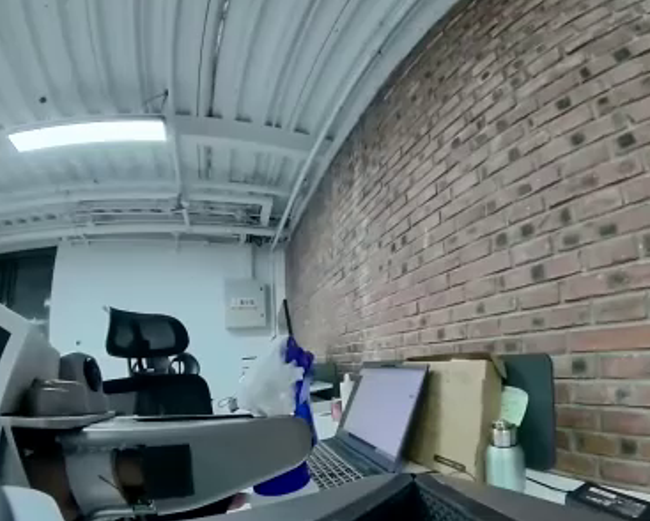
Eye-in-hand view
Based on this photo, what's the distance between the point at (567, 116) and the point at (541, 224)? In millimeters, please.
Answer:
286 millimeters
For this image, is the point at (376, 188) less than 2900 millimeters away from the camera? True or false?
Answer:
True
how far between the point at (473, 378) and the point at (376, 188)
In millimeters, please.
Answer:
1090 millimeters
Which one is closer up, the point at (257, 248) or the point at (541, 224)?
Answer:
The point at (541, 224)
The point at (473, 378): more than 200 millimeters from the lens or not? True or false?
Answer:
True
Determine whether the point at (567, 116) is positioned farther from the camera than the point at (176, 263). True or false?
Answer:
False
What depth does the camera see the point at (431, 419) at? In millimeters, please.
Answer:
462 millimeters
